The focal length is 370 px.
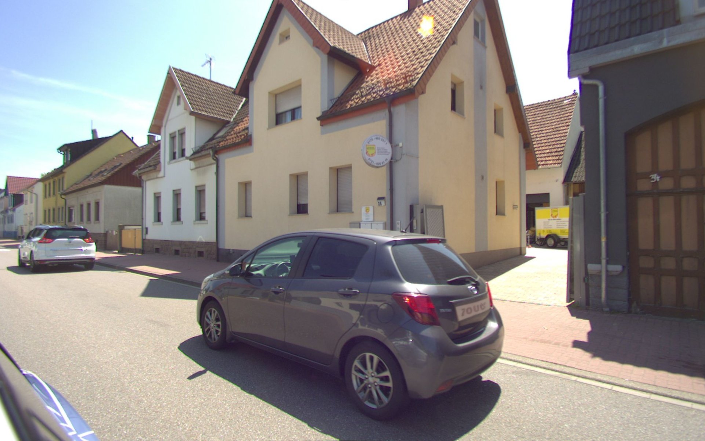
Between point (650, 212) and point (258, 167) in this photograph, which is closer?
point (650, 212)

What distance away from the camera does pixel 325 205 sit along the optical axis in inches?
429

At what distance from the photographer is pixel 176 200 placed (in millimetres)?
18379

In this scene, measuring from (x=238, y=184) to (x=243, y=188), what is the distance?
0.80 feet

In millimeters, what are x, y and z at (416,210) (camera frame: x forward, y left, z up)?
(9064, -1572, 231)

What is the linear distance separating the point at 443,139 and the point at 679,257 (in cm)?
598

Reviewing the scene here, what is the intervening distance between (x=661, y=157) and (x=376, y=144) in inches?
212

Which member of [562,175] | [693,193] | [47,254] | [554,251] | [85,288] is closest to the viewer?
[693,193]

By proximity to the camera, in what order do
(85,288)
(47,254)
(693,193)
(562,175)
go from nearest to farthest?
1. (693,193)
2. (85,288)
3. (47,254)
4. (562,175)

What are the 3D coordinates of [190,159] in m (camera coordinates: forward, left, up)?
(16.29, 7.23, 2.64)

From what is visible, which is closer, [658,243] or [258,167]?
[658,243]

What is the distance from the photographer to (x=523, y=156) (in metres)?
15.6

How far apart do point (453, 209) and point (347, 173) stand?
3305 millimetres

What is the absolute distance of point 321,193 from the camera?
11.0 metres

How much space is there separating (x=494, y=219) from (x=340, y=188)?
19.6ft

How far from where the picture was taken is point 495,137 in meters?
13.5

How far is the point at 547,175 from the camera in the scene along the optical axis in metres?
21.9

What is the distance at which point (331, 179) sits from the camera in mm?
10904

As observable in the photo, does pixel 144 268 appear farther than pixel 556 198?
No

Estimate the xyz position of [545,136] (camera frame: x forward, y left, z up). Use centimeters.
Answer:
(2304, -1206, 508)

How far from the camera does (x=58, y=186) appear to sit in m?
35.9

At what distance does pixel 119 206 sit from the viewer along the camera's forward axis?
26383mm

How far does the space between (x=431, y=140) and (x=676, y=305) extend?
615cm
